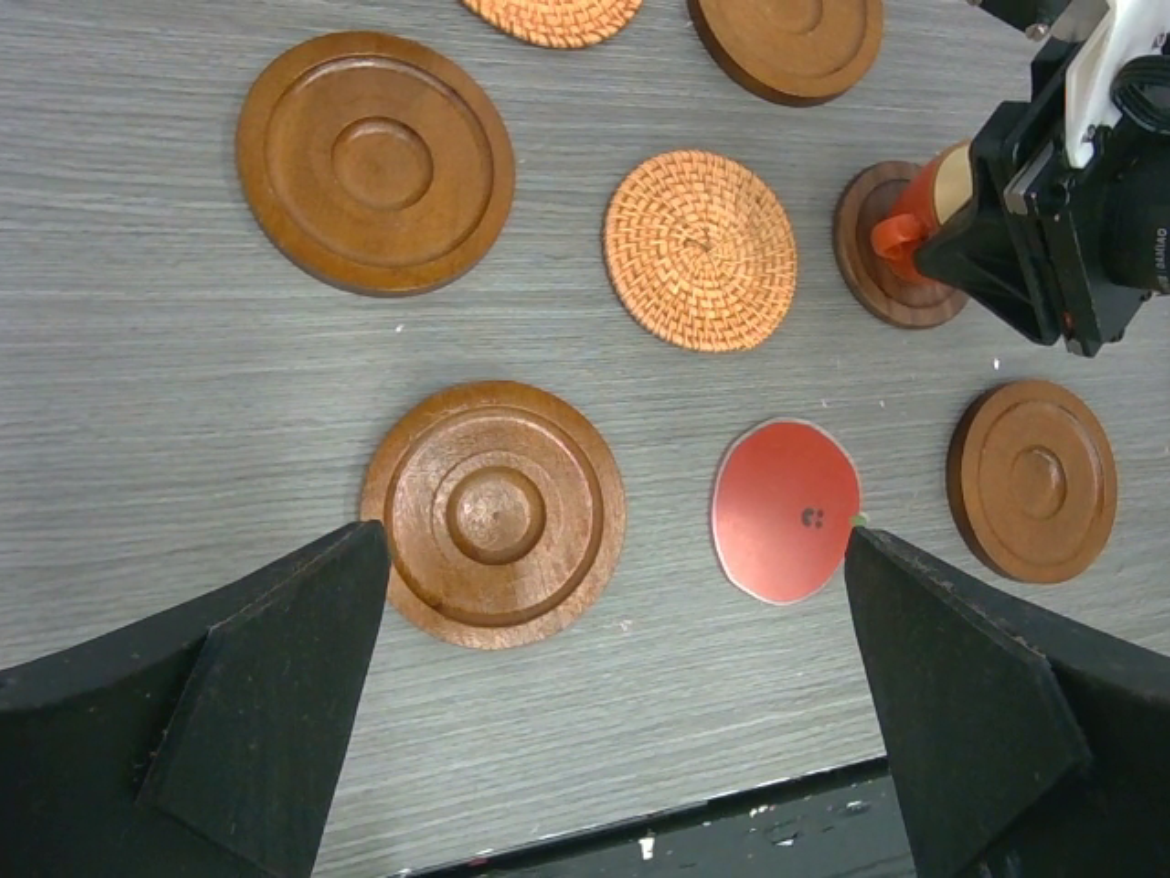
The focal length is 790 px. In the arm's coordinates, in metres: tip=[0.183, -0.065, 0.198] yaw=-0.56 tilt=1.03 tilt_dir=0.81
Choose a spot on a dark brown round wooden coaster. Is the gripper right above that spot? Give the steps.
Dark brown round wooden coaster: at (490, 494)
Spot straight below the gripper: (471, 539)
Gap right in the picture: about 0.007 m
Gap up in the picture: about 0.019 m
Picture right, in the arm's axes = (cos(yaw), sin(yaw)) = (cos(-0.56), sin(-0.56)) = (0.847, -0.531)
Picture up, in the arm's axes = (-sin(yaw), cos(yaw)) = (0.531, 0.847)
Move = gap right * picture right + gap up * picture up = 0.007 * (0.847, -0.531) + 0.019 * (0.531, 0.847) = (0.016, 0.012) m
New position = tip + move = (0.183, -0.065) + (0.016, 0.012) = (0.199, -0.053) m
Length of the move = sqrt(0.016^2 + 0.012^2) = 0.02000 m
Lined up (within 0.02 m)? 0.02000 >= 0.02, so no
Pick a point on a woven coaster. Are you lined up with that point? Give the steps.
Woven coaster: at (701, 238)
Spot straight below the gripper: (471, 539)
Gap right in the picture: about 0.103 m
Gap up in the picture: about 0.140 m
Picture right, in the arm's axes = (cos(yaw), sin(yaw)) = (cos(-0.56), sin(-0.56)) = (0.847, -0.531)
Picture up, in the arm's axes = (-sin(yaw), cos(yaw)) = (0.531, 0.847)
Move = gap right * picture right + gap up * picture up = 0.103 * (0.847, -0.531) + 0.140 * (0.531, 0.847) = (0.162, 0.064) m
New position = tip + move = (0.183, -0.065) + (0.162, 0.064) = (0.345, -0.001) m
Length of the move = sqrt(0.162^2 + 0.064^2) = 0.174 m
Lined up (within 0.02 m)? 0.174 >= 0.02, so no
